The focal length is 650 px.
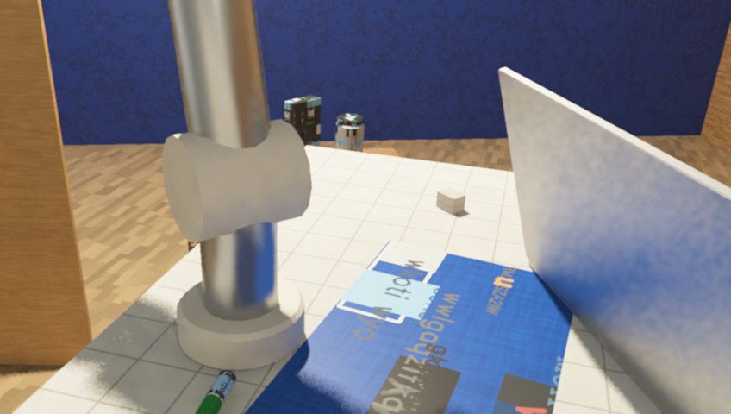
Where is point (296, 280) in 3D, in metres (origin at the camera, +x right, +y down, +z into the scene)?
(-0.070, 0.074, 0.658)

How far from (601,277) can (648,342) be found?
6.7 centimetres

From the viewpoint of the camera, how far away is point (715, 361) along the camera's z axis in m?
0.41

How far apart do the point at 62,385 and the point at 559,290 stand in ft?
1.47

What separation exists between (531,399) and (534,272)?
20.9 cm

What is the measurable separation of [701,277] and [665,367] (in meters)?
0.11

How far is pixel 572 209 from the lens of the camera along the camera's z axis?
1.796ft

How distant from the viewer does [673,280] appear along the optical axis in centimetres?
42.5

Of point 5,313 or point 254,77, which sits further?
point 5,313

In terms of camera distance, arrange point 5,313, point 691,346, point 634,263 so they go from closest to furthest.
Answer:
point 691,346 → point 634,263 → point 5,313

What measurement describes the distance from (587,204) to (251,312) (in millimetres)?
282

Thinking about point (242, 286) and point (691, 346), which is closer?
point (691, 346)

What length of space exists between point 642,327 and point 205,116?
359 mm

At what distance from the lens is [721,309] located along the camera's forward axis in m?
0.38

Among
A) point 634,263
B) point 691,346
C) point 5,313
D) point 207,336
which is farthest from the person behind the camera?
point 5,313

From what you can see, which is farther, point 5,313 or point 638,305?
point 5,313

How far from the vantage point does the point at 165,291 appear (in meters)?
0.63

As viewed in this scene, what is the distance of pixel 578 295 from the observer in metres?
0.60

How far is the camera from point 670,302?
17.25 inches

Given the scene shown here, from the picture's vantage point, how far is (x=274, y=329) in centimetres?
52.2

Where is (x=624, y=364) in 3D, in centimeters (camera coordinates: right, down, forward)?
(21.6, 13.1, 54.5)

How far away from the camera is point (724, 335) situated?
1.274 feet

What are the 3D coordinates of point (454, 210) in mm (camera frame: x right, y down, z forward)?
(112, 4, 822)
